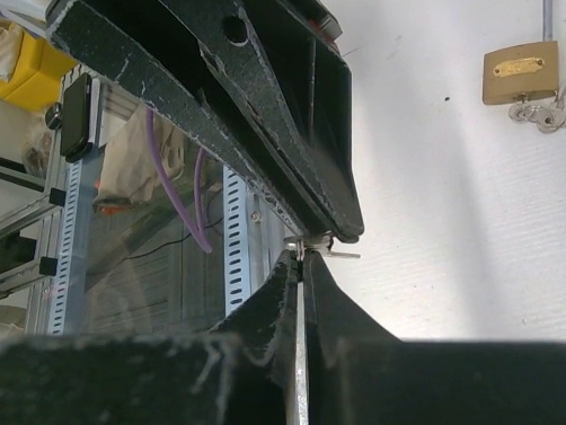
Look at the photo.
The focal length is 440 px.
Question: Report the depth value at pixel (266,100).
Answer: Around 14.6 centimetres

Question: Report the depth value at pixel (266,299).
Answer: Around 9.9 centimetres

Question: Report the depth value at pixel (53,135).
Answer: Around 88.0 centimetres

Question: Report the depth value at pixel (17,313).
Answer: Around 82.5 centimetres

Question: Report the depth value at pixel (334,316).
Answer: Around 8.8 centimetres

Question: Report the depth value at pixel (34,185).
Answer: Around 247.0 centimetres

